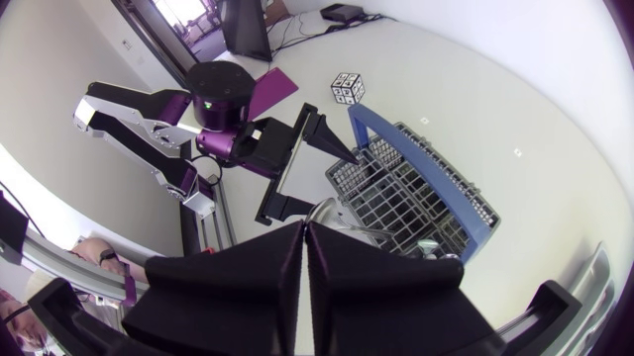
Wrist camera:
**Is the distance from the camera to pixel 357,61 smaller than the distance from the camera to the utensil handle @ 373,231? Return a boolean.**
false

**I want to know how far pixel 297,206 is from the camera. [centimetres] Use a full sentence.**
In camera coordinates, pixel 297,206 has a depth of 26.1 centimetres.

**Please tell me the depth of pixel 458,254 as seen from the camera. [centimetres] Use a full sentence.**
Pixel 458,254 lies at roughly 19.6 centimetres from the camera.

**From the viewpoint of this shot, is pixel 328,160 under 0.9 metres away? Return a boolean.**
true

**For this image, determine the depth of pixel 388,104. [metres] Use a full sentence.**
The depth of pixel 388,104 is 0.522 metres.

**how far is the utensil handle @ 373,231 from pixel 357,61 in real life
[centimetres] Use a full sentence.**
The estimated distance from the utensil handle @ 373,231 to pixel 357,61 is 60.8 centimetres.

